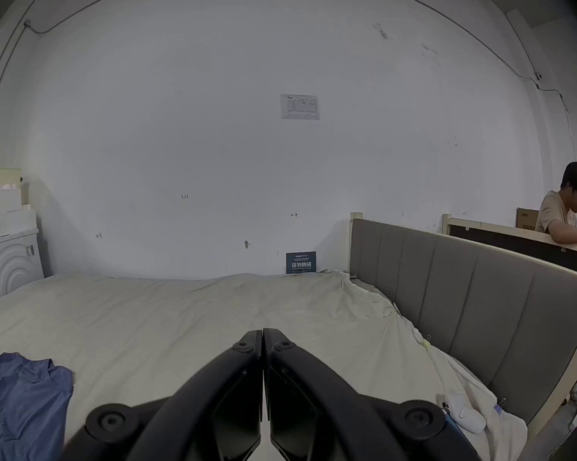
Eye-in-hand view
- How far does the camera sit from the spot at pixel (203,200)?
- 44.1 inches
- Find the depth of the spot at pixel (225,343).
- 21.8 inches
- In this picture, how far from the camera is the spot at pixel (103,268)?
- 41.2 inches
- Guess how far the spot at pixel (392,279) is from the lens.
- 29.5 inches
